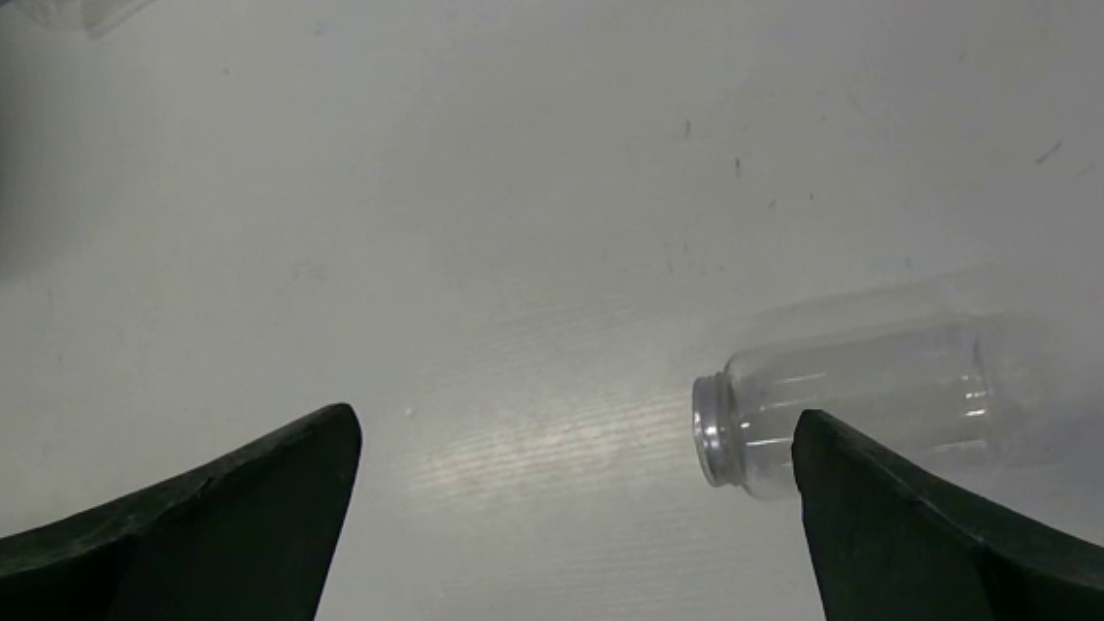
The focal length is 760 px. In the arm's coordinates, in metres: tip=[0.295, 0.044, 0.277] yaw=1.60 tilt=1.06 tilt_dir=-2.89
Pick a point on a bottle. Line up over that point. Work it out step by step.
Bottle: at (922, 383)
Spot straight below the gripper: (776, 435)
Offset right in the picture ≈ 0.070 m
Offset up in the picture ≈ 0.025 m
Picture right, in the arm's axes = (cos(yaw), sin(yaw)) = (cos(1.60), sin(1.60)) = (-0.029, 1.000)
Picture up, in the arm's axes = (-sin(yaw), cos(yaw)) = (-1.000, -0.029)
Move = offset right × picture right + offset up × picture up = 0.070 × (-0.029, 1.000) + 0.025 × (-1.000, -0.029) = (-0.027, 0.069) m
Goal = tip + move = (0.295, 0.044) + (-0.027, 0.069) = (0.268, 0.113) m
Length of the move = √((-0.027)² + 0.069²) = 0.074 m
Lined up already (within 0.02 m)? 0.074 ≥ 0.02, so no
